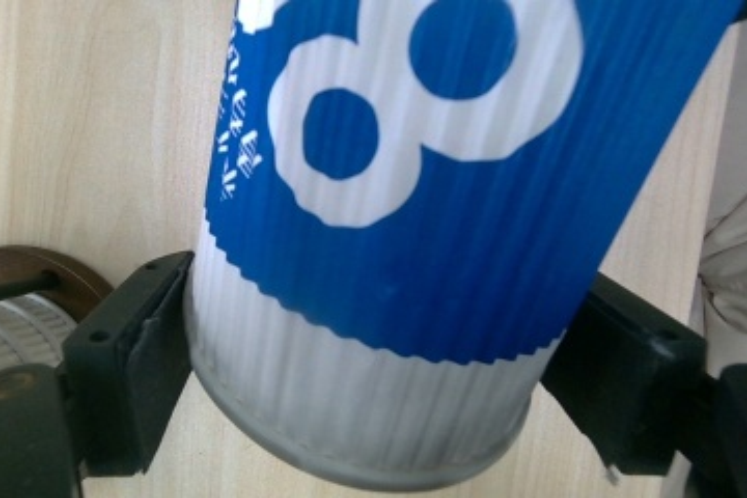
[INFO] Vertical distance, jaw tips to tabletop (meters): 0.075
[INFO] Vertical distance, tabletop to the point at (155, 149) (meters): 0.000
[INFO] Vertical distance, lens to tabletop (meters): 0.187
